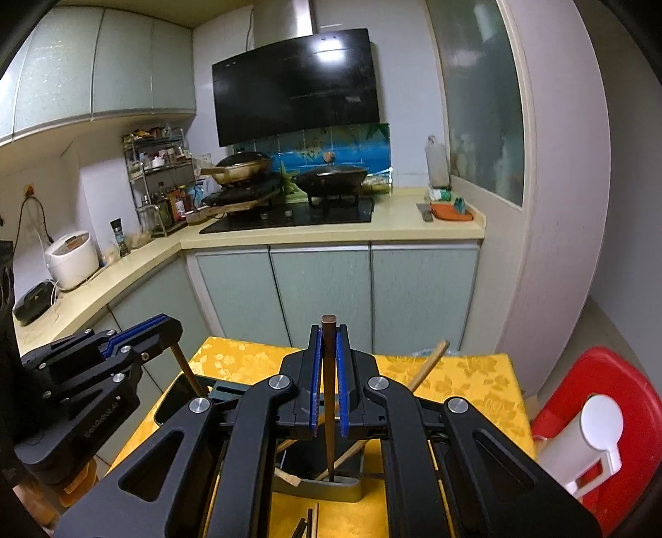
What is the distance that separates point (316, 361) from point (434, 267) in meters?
0.82

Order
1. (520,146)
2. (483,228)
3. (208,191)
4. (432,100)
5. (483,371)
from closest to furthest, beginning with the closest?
(483,371) < (520,146) < (483,228) < (432,100) < (208,191)

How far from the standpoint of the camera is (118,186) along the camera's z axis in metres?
0.92

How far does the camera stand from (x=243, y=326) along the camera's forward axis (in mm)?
1131

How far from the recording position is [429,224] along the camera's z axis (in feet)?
2.63

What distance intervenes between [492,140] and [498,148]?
55 millimetres

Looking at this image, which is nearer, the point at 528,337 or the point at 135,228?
the point at 528,337

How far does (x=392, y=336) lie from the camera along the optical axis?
0.99 meters

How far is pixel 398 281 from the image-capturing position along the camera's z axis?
0.88m

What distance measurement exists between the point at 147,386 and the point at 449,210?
4.380 ft

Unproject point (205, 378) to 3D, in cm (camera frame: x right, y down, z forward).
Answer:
(-14.2, 12.3, 25.1)

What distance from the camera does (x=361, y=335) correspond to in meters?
1.01

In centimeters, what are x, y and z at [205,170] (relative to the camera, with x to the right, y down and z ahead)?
(-45.9, -37.7, 81.5)

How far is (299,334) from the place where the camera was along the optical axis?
3.535ft

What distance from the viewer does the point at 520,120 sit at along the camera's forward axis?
381mm

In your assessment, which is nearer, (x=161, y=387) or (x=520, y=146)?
(x=520, y=146)

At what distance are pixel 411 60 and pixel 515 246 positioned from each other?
1.08 m
